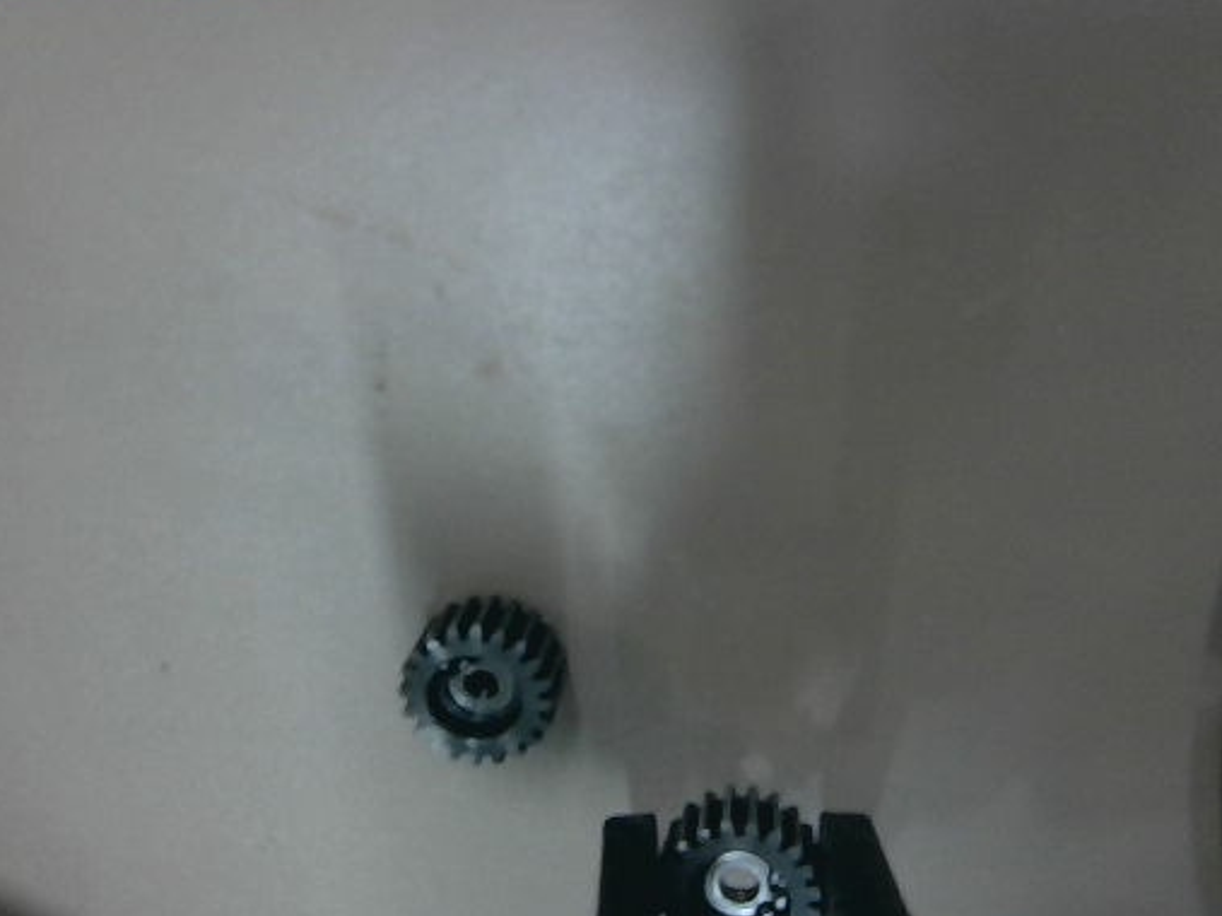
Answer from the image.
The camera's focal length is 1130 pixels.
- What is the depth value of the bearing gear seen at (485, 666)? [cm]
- About 16.3 centimetres from the camera.
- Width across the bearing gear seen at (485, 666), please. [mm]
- Somewhere near 22 millimetres.
